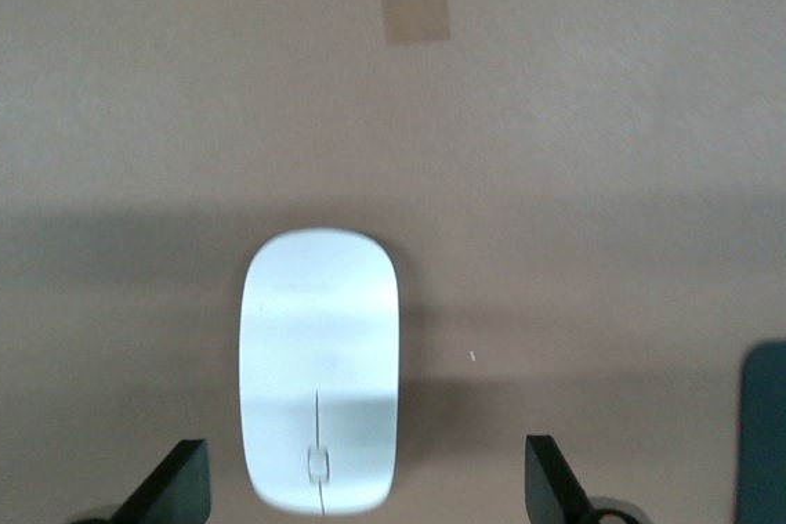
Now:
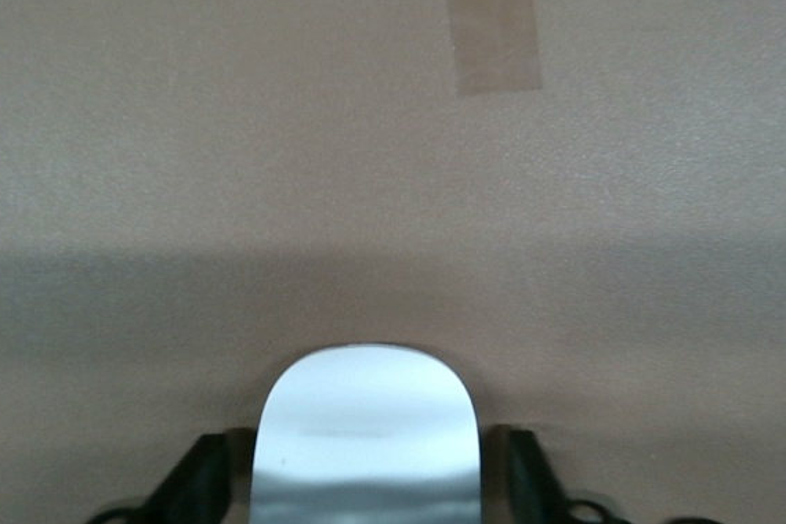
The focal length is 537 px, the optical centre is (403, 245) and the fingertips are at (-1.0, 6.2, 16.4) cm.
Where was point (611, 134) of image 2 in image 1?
[502, 74]
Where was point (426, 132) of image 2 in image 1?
[363, 73]
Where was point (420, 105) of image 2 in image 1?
[358, 52]
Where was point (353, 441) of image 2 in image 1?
[309, 296]
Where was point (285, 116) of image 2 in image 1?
[257, 62]
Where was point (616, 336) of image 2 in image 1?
[510, 246]
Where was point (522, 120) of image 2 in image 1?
[435, 63]
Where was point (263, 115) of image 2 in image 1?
[240, 63]
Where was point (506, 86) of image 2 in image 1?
[423, 37]
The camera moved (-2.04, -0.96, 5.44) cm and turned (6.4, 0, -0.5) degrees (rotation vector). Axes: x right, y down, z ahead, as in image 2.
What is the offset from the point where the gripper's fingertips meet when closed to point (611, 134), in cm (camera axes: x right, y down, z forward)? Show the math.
Match in image 1: (502, 74)
Lens distortion: small
Corrected for the turn = (502, 74) rotated by (-6.4, 0, 0.5) degrees = (500, 139)
Shift in x = 500 - 611 = -111 px
Pixels from centre = 500 - 403 = 97 px
Depth = (focal length * move right - pixels from centre * move ahead) / shift = (537 * (-2.04) - 97 * 5.44) / (-111) = (-1095.48 - 527.68) / (-111) = -1623.16 / (-111) = 14.6 cm
Right of the camera = (x - centre x) * depth / focal length = (611 - 403) * 14.6 / 537 = 5.7 cm
Down from the camera = (y - centre y) * depth / focal length = (134 - 245) * 14.6 / 537 = -3.0 cm
From the fingertips = (right, down, depth) - fingertips = (5.7, -3.0, 14.6) - (-1.0, 6.2, 16.4) = (6.7, -9.2, -1.8) cm
Between the fingers? no
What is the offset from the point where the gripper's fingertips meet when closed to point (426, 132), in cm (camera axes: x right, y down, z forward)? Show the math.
Match in image 1: (363, 73)
Lens distortion: small
Corrected for the turn = (363, 73) rotated by (-6.4, 0, 0.5) degrees = (365, 137)
Shift in x = 365 - 426 = -61 px
Pixels from centre = 365 - 403 = -38 px
Depth = (focal length * move right - pixels from centre * move ahead) / shift = (537 * (-2.04) - (-38) * 5.44) / (-61) = (-1095.48 - (-206.72)) / (-61) = -888.76 / (-61) = 14.6 cm
Right of the camera = (x - centre x) * depth / focal length = (426 - 403) * 14.6 / 537 = 0.6 cm
Down from the camera = (y - centre y) * depth / focal length = (132 - 245) * 14.6 / 537 = -3.1 cm
From the fingertips = (right, down, depth) - fingertips = (0.6, -3.1, 14.6) - (-1.0, 6.2, 16.4) = (1.6, -9.3, -1.8) cm
Between the fingers? no
